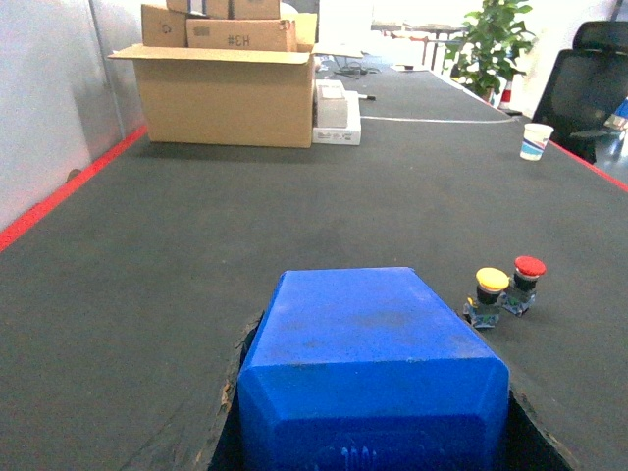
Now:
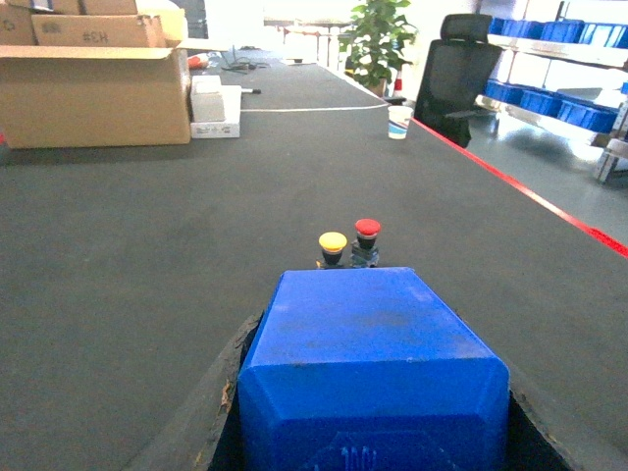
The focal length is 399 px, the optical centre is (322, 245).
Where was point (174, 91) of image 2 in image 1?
[304, 96]
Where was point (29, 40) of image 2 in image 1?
[182, 43]
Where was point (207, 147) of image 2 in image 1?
[328, 153]
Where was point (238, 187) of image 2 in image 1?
[365, 200]
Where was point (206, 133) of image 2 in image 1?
[327, 139]
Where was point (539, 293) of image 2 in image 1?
out of view
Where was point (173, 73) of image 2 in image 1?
[305, 77]
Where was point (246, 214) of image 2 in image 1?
[376, 230]
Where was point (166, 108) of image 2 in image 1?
[294, 112]
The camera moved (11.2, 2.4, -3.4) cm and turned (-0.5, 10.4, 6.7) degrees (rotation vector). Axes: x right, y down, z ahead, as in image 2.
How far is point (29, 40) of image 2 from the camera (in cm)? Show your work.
Match in image 1: (182, 43)
Lens distortion: small
With the camera's turn undone = (182, 43) rotated by (0.5, -10.4, -6.7) degrees = (67, 44)
Disparity in x = 67 - 29 = 38 px
Pixels from centre = 67 - 322 = -255 px
Depth = (focal length × move right - pixels from centre × move ahead) / disparity = (399 × 11.2 - (-255) × (-3.4)) / 38 = (4468.8 - 867) / 38 = 3601.8 / 38 = 94.8 cm
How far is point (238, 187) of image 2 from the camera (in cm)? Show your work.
Match in image 1: (365, 200)
Lens distortion: small
With the camera's turn undone = (365, 200) rotated by (0.5, -10.4, -6.7) degrees = (287, 196)
Disparity in x = 287 - 238 = 49 px
Pixels from centre = 287 - 322 = -35 px
Depth = (focal length × move right - pixels from centre × move ahead) / disparity = (399 × 11.2 - (-35) × (-3.4)) / 49 = (4468.8 - 119) / 49 = 4349.8 / 49 = 88.8 cm
